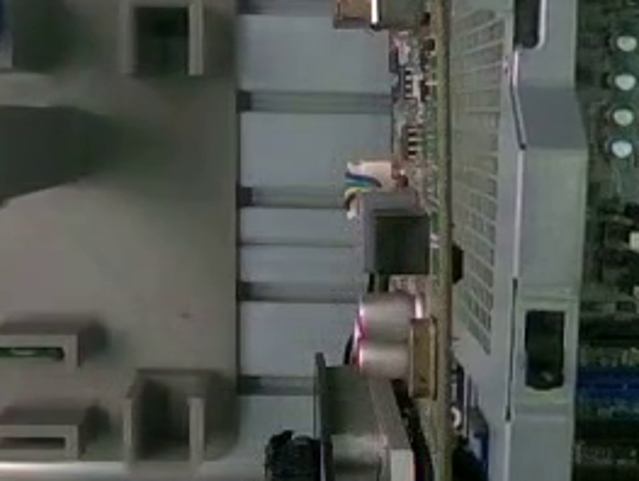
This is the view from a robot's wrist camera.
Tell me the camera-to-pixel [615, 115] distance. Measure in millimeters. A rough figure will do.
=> 371
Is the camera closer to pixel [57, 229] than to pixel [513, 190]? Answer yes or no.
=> no
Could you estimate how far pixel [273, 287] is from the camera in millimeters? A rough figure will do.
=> 404
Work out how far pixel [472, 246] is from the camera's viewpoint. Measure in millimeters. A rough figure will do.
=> 289
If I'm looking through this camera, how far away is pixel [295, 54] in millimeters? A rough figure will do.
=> 391
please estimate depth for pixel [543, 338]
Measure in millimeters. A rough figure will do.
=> 236
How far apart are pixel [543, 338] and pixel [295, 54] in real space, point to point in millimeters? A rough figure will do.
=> 196
